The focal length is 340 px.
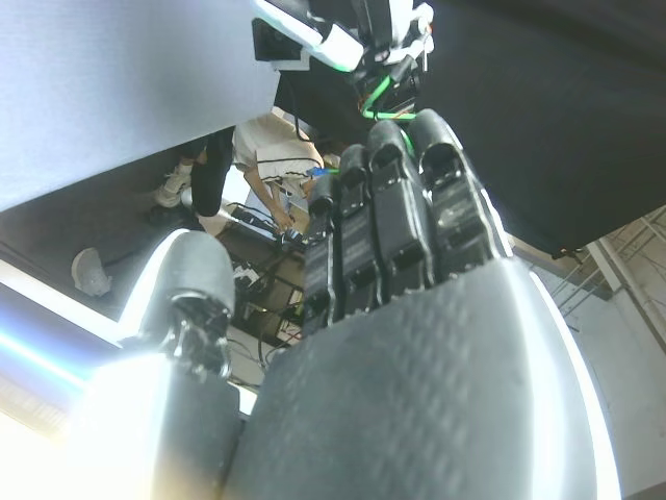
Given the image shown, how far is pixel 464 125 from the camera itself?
84.7cm

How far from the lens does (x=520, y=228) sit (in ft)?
3.308

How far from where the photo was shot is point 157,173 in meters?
1.164

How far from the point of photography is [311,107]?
90.4 cm

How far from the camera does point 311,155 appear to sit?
3.148 feet

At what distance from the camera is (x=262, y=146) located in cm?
97.6

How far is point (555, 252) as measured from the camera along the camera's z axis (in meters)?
1.040
